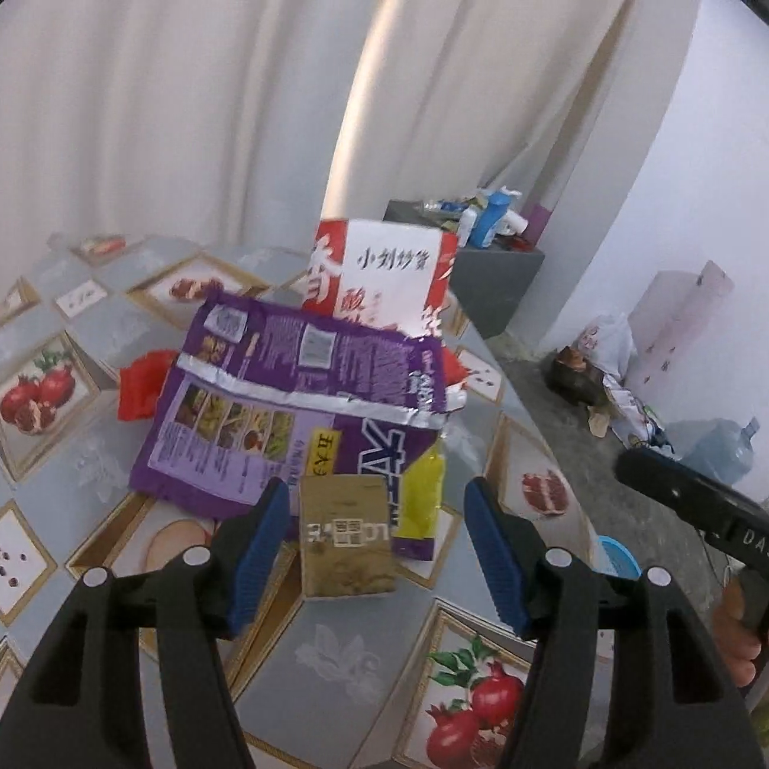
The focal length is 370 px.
If this photo were cut into a left photo and a right photo, which one, left or right, would the red wrapper mostly be missing from?
Answer: right
Would a gripper nudging the red wrapper straight to the image's vertical midline push it left or right?
Answer: right
